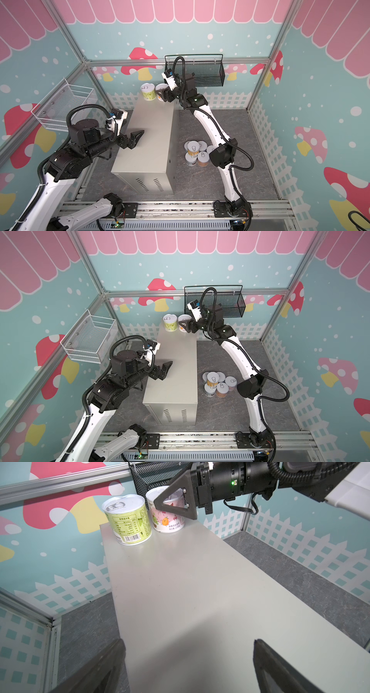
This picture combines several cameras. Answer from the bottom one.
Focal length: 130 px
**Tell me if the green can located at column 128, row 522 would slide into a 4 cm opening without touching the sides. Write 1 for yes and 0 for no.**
0

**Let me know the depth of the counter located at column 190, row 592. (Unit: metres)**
~0.180 m

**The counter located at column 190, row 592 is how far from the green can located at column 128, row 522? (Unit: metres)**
~0.159 m

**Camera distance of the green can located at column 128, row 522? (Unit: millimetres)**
~226 mm

